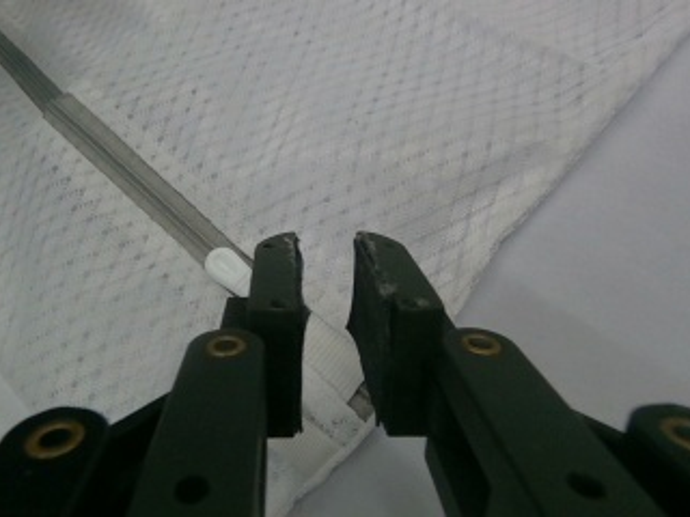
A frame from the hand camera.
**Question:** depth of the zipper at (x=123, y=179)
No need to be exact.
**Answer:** Estimated at 171mm.

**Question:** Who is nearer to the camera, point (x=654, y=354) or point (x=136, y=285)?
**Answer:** Point (x=654, y=354) is nearer the lens.

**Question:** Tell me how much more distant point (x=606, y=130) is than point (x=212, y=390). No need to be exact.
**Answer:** Something like 95mm.

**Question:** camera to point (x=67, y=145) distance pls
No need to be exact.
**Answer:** I'd say 183mm.

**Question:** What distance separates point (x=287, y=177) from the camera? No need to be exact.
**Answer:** 164mm, roughly.

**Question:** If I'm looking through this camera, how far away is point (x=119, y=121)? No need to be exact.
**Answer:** Roughly 186mm.

